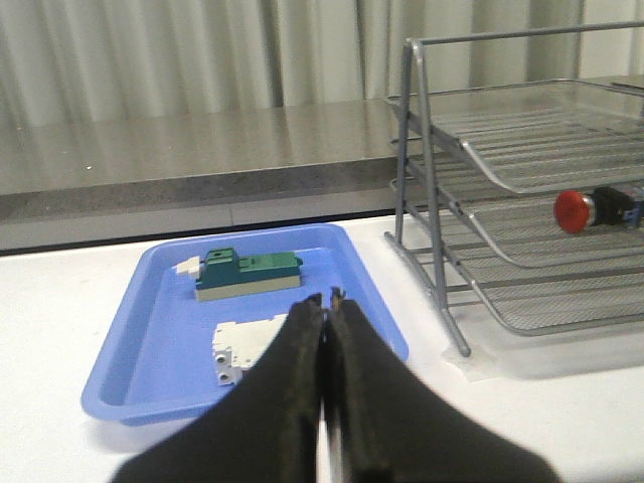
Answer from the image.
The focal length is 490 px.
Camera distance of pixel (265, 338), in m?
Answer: 0.419
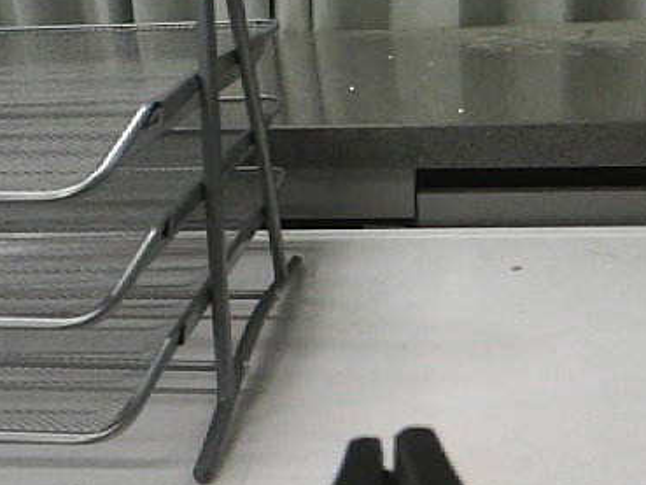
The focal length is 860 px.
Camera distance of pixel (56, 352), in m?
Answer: 0.574
